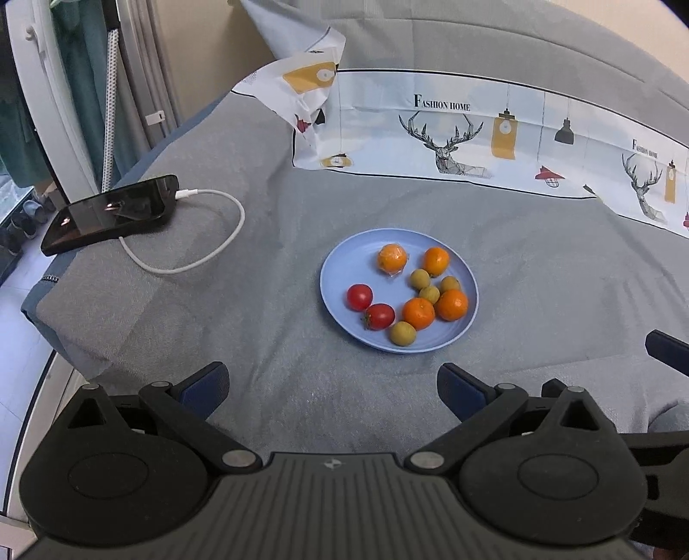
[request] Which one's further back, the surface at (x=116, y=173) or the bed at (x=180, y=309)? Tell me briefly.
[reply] The surface at (x=116, y=173).
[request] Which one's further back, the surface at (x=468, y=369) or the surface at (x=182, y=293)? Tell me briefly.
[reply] The surface at (x=468, y=369).
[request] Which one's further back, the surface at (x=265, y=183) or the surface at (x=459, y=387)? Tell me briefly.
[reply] The surface at (x=265, y=183).
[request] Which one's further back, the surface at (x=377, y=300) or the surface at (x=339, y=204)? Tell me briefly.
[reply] The surface at (x=339, y=204).
